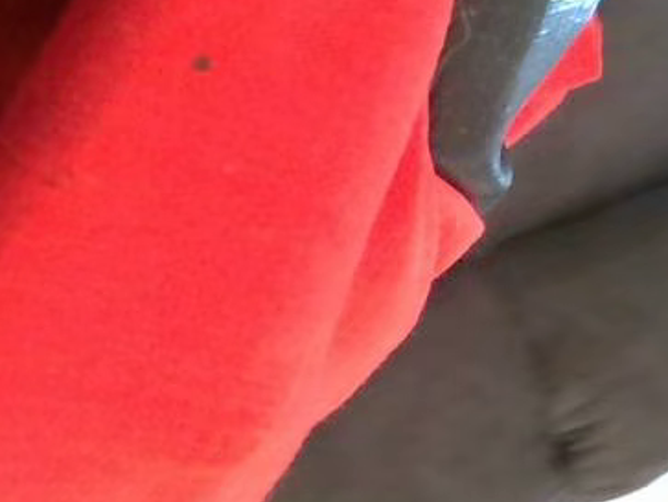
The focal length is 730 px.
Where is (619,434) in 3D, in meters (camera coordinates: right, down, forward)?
(0.233, 0.152, 0.616)

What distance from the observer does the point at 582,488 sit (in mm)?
631

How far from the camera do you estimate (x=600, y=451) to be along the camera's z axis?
2.042 feet

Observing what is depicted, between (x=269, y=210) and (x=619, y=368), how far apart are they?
23.67 inches

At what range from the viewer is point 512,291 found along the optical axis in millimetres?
611

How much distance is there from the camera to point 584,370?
0.601m

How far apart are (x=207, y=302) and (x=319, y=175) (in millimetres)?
13

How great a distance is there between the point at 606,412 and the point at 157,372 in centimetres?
61.0

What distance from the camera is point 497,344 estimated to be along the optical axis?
586mm

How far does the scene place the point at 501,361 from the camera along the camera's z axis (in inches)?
22.94

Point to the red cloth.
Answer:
(59, 243)

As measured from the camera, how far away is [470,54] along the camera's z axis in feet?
0.200

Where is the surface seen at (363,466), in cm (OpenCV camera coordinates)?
(2.0, 15.4, 52.3)

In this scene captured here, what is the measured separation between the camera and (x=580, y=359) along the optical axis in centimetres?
60.1
